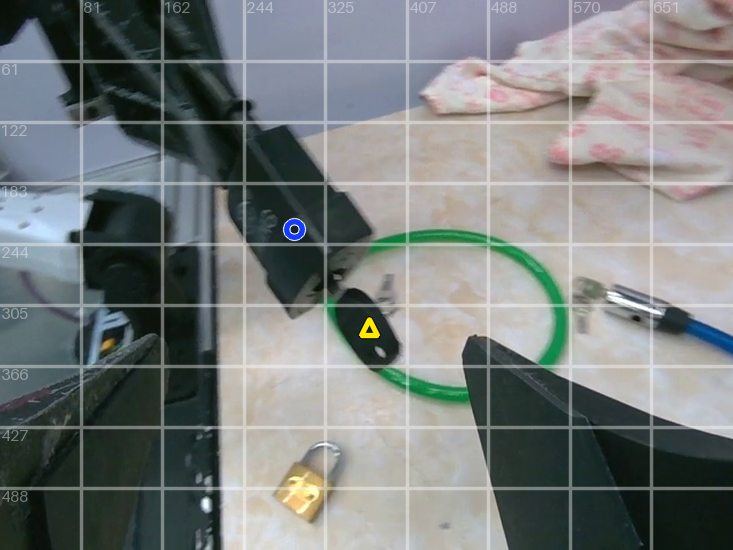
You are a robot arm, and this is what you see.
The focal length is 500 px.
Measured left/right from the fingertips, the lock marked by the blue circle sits 0.7 cm left.
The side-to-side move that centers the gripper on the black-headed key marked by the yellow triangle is 1.5 cm right.
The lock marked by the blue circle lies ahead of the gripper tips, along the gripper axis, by 2.6 cm.
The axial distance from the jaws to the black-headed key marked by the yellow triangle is 1.1 cm.
